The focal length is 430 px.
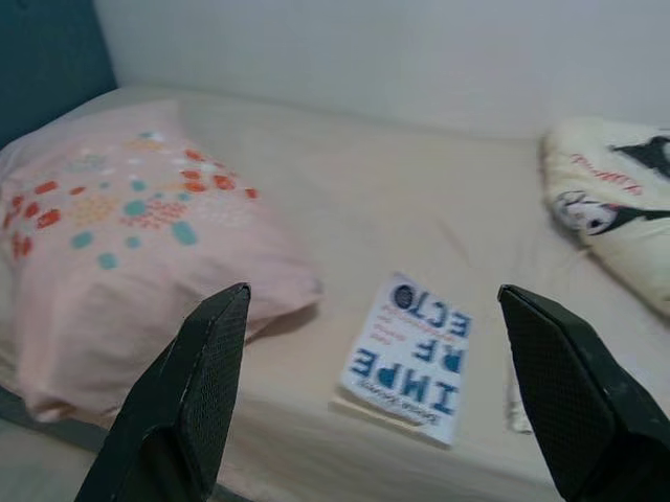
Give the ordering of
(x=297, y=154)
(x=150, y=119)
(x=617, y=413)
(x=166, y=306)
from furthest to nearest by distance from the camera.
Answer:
1. (x=297, y=154)
2. (x=150, y=119)
3. (x=166, y=306)
4. (x=617, y=413)

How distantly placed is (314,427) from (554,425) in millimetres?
486

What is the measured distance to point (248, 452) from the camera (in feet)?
1.97

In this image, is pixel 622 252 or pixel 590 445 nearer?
pixel 590 445

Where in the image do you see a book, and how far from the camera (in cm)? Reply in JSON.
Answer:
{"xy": [409, 359], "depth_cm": 55.0}

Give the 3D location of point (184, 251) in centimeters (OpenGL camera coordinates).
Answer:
(-18.3, -0.8, -51.1)

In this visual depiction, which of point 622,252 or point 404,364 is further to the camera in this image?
point 622,252

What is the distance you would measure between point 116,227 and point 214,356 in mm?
497

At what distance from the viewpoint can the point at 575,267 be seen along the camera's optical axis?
2.371ft

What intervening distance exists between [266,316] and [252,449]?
203 millimetres

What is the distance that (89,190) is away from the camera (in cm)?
56.3

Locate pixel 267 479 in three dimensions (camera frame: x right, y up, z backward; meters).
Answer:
(-0.102, -0.348, -0.625)

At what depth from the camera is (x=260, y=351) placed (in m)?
0.57

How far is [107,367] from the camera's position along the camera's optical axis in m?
0.48

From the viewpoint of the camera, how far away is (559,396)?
82 millimetres

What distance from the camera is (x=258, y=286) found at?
53.7 cm

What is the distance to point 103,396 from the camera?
1.632ft

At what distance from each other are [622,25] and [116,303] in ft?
3.55
